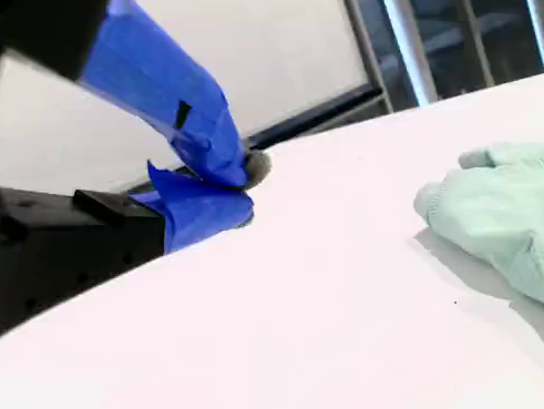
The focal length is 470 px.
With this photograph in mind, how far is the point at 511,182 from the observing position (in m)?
0.188

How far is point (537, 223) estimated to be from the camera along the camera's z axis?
6.24 inches

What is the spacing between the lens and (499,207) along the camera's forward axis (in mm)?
175

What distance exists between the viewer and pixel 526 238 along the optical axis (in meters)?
0.150

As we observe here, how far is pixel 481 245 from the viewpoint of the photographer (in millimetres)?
167
